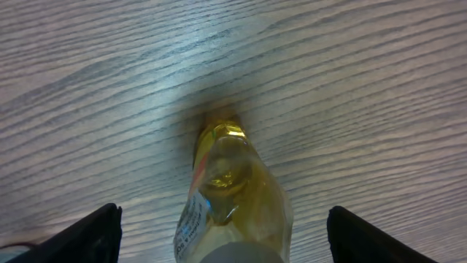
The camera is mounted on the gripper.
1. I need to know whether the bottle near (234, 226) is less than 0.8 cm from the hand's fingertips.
no
